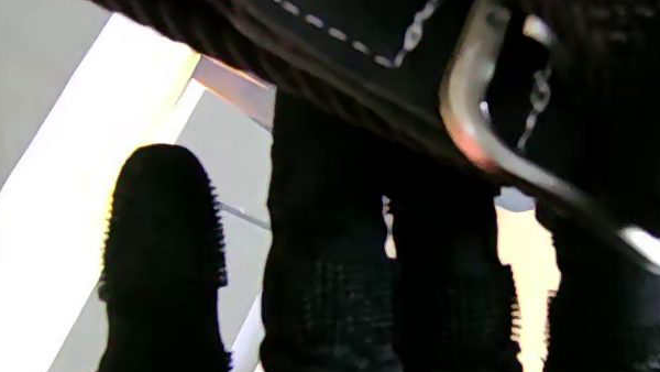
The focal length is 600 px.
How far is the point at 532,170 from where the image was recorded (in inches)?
3.16

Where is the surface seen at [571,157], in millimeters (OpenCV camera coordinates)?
(35, -4, 82)

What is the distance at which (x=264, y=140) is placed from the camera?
0.405 meters

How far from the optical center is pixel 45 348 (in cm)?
37.1

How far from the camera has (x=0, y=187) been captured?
1.255ft

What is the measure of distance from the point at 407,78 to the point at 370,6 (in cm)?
1.1

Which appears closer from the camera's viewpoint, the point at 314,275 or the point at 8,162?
the point at 314,275

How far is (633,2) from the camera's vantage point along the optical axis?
78 mm

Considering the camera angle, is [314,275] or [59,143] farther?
[59,143]

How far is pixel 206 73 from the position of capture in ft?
1.330

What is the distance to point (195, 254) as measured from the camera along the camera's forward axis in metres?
0.124

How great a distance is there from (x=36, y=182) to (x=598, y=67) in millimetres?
368

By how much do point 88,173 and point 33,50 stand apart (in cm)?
8.2

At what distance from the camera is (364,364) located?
0.099 meters

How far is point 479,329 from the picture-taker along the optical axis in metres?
0.111

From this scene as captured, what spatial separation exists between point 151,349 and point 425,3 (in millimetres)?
81

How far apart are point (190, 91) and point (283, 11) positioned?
333 mm

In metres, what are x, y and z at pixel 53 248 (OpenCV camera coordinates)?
(-0.157, 0.037, 0.380)

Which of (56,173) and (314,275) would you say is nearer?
(314,275)

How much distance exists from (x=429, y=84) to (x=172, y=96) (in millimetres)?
340

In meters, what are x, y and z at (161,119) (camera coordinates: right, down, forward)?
(-0.102, -0.041, 0.398)
